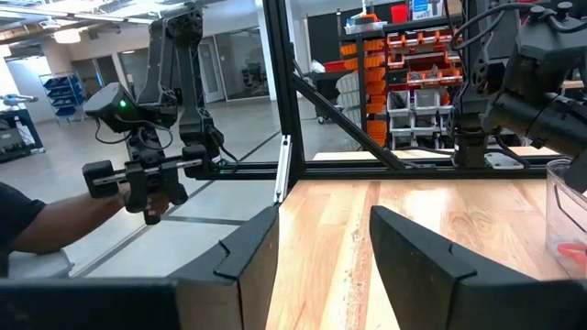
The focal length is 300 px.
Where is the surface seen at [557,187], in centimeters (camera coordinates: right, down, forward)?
(29.2, 2.4, 32.7)

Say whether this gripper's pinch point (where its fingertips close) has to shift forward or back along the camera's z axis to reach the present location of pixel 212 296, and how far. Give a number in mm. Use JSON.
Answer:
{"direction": "back", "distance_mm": 64}

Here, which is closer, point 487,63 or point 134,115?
point 487,63

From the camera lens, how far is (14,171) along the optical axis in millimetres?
3965

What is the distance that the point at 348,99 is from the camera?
2.69m

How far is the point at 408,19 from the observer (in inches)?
77.79

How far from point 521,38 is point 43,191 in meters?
4.09

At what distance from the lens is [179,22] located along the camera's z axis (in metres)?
0.60

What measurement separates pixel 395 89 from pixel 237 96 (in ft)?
12.14

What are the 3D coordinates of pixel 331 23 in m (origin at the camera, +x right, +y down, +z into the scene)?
(0.534, -2.080, 4.309)

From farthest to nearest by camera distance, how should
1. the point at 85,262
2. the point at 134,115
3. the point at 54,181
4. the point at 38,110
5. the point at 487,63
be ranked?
the point at 38,110
the point at 54,181
the point at 85,262
the point at 134,115
the point at 487,63

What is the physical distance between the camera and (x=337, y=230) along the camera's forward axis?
473 millimetres

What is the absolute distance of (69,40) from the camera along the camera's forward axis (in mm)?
4786

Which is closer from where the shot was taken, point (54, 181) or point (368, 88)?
point (368, 88)

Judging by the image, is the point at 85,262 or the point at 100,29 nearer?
the point at 85,262

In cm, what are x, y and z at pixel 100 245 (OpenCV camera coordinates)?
(-144.4, 58.7, 218.8)

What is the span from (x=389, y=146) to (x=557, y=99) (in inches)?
83.01

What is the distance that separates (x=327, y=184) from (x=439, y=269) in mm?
578

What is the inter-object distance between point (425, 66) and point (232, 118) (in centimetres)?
340.3

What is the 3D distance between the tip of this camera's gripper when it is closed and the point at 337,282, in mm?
288

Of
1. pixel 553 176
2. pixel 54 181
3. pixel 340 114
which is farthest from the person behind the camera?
pixel 54 181

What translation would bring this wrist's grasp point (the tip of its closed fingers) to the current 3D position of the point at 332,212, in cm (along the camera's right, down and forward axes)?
(5.6, 6.3, 41.9)

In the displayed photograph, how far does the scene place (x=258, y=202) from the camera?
2.51 metres

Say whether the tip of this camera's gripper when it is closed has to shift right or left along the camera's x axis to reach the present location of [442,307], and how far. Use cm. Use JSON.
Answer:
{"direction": "right", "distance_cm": 2.1}

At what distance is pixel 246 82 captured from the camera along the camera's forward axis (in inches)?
209.37

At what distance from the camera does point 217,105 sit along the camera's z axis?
17.674 ft

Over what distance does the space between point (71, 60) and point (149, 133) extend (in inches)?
227.97
